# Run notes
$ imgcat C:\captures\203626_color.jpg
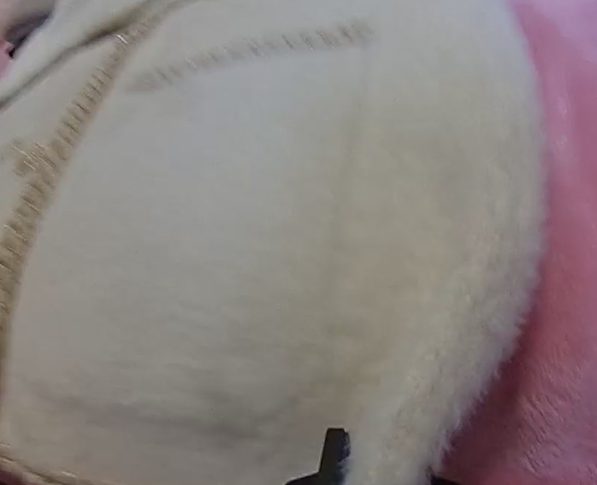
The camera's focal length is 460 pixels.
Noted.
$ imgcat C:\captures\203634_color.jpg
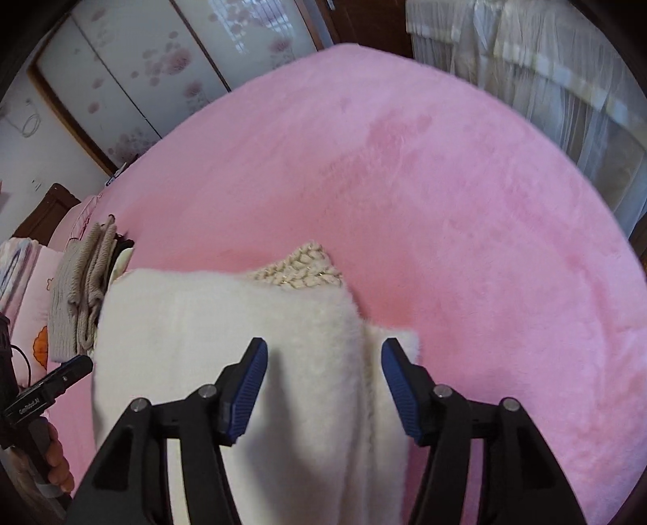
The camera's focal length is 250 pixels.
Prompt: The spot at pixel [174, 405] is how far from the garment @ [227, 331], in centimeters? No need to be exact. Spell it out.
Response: Nine centimetres

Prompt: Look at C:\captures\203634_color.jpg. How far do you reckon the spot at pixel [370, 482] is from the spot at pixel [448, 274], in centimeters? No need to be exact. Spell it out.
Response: Fifteen centimetres

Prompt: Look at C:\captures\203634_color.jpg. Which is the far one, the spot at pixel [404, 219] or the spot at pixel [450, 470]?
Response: The spot at pixel [404, 219]

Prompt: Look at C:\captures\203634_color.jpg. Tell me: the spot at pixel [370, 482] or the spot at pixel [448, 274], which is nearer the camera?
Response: The spot at pixel [370, 482]

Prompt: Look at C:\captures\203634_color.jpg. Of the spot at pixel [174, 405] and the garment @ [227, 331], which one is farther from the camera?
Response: The garment @ [227, 331]

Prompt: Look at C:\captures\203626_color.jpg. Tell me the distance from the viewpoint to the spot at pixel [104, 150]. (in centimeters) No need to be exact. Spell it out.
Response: Twenty-two centimetres

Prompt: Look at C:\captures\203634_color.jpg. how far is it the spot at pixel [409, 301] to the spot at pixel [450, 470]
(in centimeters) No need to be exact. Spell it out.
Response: Thirteen centimetres

